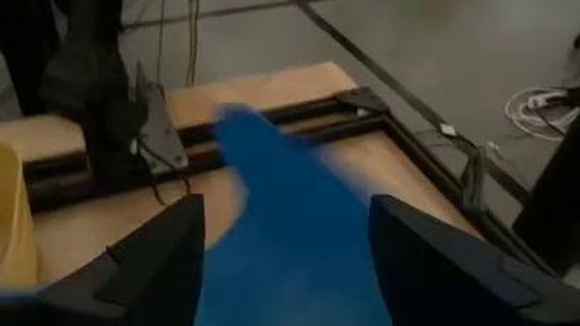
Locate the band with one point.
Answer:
[290, 246]

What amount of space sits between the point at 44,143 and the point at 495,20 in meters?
2.939

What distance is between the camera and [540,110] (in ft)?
7.183

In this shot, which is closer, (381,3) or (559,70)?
(559,70)

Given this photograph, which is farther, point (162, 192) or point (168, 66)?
point (168, 66)

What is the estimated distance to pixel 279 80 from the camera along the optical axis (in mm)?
728

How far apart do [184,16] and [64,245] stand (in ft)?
8.202

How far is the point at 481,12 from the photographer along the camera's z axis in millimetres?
2980

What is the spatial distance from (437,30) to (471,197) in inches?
95.51

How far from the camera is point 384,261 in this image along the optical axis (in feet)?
0.325

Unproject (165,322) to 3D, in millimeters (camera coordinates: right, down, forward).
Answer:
(-20, 26, 74)

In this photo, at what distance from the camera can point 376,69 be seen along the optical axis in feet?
7.851

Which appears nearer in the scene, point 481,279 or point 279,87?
point 481,279

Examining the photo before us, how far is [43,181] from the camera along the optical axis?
51.5 cm

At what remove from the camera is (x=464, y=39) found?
2.687 m

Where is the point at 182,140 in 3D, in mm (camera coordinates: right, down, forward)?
(-140, -30, 588)

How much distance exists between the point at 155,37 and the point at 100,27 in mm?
2243

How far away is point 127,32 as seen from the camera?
2.535 meters
